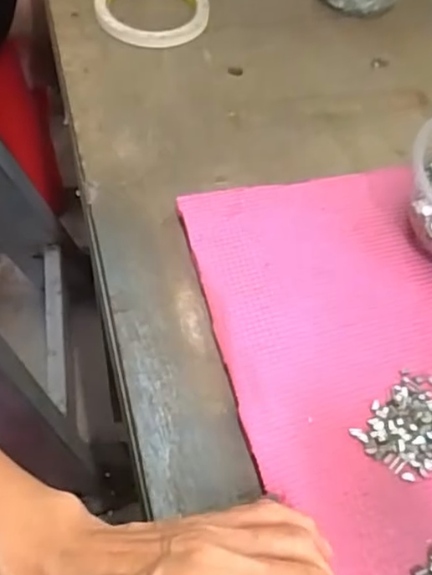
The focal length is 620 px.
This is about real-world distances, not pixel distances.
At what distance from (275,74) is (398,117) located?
10.8 centimetres

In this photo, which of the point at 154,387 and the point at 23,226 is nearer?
the point at 154,387

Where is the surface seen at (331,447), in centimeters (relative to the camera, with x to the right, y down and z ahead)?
(6.4, 8.8, 34.1)

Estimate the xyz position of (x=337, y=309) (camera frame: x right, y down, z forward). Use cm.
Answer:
(7.6, 1.4, 38.9)

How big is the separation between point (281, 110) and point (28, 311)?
2.585 feet

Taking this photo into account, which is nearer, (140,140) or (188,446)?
(188,446)

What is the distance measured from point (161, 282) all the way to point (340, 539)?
0.602ft

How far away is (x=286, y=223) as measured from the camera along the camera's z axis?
1.374 ft

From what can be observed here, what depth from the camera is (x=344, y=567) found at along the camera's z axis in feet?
1.021

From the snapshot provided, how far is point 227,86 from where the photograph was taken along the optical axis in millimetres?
506

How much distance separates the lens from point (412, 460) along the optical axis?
1.110 feet

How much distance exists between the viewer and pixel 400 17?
573 mm

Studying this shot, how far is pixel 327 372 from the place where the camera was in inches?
14.25

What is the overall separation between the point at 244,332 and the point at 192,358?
0.114ft

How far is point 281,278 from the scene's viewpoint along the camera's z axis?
15.65 inches

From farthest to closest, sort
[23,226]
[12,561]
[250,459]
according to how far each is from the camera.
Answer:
[23,226], [250,459], [12,561]

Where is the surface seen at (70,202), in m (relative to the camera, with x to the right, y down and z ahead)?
(-0.312, -0.182, 1.332)

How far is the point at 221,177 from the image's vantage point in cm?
45.3

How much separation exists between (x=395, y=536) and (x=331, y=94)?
13.60 inches

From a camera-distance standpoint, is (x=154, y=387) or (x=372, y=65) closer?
(x=154, y=387)

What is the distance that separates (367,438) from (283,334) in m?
0.077

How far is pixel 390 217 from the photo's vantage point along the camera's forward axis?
431 millimetres

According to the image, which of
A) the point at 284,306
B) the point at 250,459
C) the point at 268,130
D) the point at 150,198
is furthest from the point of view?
the point at 268,130
